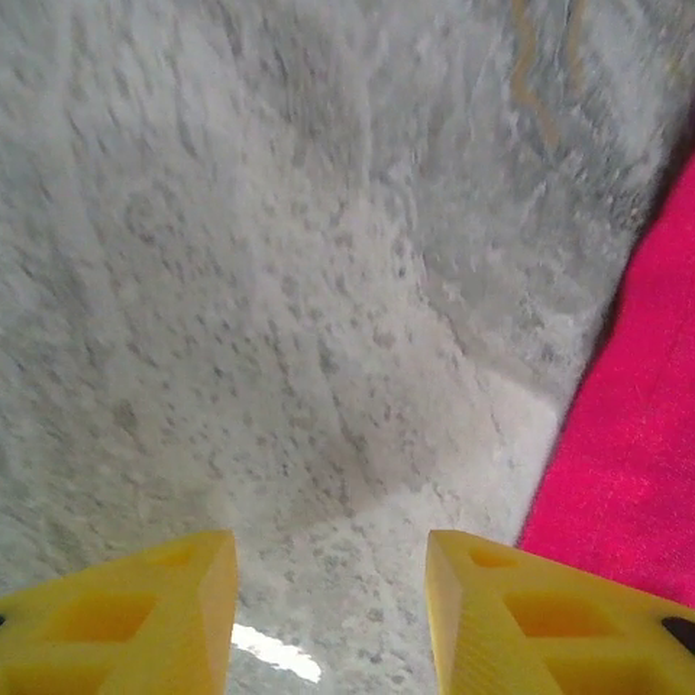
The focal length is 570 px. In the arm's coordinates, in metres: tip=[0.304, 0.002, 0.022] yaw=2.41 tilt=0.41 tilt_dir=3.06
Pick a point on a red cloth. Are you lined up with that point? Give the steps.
Red cloth: pixel (658, 498)
Going straight down, the gripper lands at: (315, 536)
Error right in the image ≈ 0.074 m
Error up in the image ≈ -0.002 m
Image right, in the arm's axes = (cos(yaw), sin(yaw)) = (cos(2.41), sin(2.41)) = (-0.744, 0.668)
Image up, in the arm's axes = (-sin(yaw), cos(yaw)) = (-0.668, -0.744)
Move = error right * image right + error up * image up = 0.074 * (-0.744, 0.668) + (-0.002) * (-0.668, -0.744) = (-0.054, 0.051) m
Target = tip + move = (0.304, 0.002) + (-0.054, 0.051) = (0.250, 0.053) m
Length of the move = sqrt((-0.054)^2 + 0.051^2) = 0.074 m
Lined up (within 0.02 m)? 0.074 >= 0.02, so no
